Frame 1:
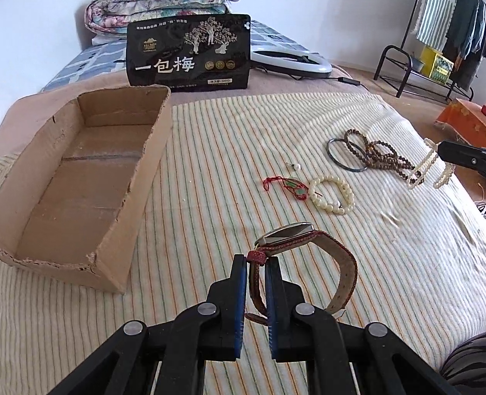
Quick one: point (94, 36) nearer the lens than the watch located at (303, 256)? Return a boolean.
false

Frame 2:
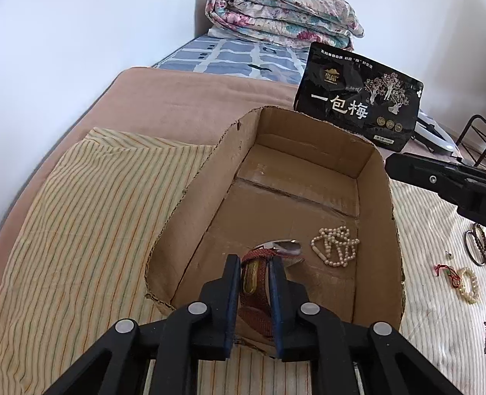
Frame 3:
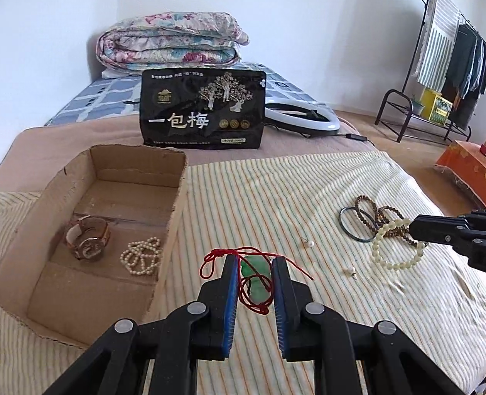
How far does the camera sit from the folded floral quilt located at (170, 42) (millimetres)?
912 millimeters

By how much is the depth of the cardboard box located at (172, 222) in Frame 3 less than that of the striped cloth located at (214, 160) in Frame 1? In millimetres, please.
62 millimeters

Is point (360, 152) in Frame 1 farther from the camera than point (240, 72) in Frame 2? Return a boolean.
false

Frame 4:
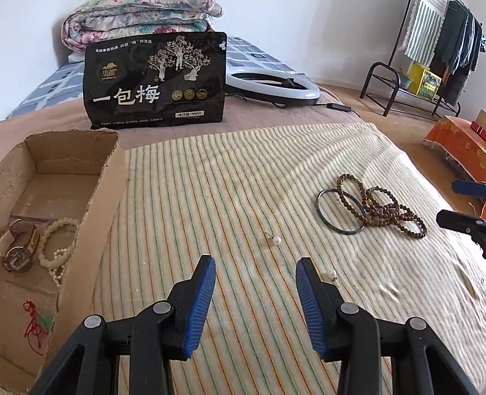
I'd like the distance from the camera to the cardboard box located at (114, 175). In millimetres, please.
206 millimeters

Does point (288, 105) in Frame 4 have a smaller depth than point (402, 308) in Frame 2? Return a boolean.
false

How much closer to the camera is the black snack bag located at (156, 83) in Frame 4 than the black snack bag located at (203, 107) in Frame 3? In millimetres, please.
90 millimeters

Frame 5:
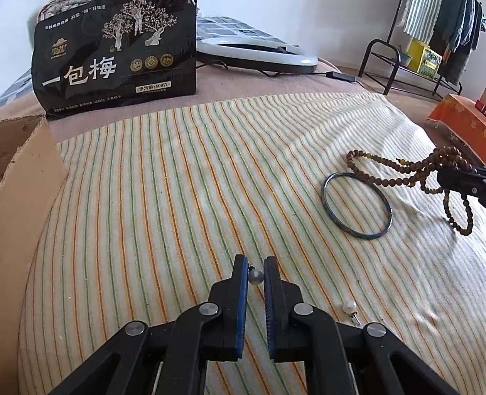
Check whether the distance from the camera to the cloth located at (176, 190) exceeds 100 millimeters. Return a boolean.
true

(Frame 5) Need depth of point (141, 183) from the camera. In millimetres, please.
176 millimeters

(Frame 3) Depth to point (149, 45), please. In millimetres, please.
889 millimeters

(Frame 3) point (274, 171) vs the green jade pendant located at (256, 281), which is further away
point (274, 171)

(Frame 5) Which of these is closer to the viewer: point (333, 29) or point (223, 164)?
point (223, 164)

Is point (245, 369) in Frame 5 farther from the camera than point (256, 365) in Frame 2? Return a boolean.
false

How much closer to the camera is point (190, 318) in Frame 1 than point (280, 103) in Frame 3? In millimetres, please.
628 millimeters

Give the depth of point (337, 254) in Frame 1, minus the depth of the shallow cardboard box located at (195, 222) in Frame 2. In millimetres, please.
-77 millimeters

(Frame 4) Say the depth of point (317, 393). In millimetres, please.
129 millimeters

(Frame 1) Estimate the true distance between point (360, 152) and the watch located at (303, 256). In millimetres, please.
213 millimeters

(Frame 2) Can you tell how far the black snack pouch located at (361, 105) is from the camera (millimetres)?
365 millimeters

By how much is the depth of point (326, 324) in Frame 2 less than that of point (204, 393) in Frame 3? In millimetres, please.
82 millimeters

